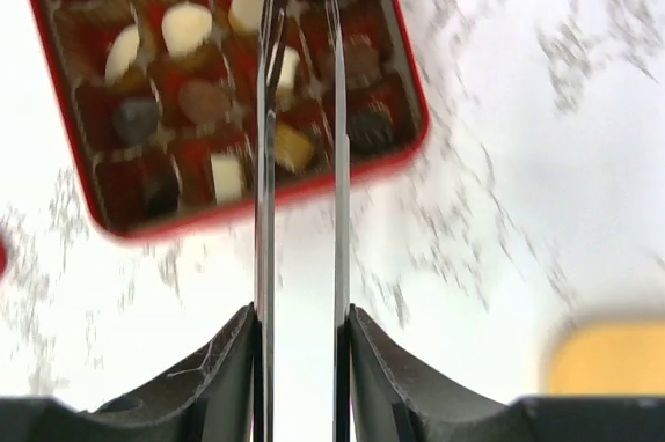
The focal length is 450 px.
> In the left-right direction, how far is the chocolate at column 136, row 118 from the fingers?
9.8 cm to the left
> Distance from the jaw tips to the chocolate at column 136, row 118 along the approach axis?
15.4 cm
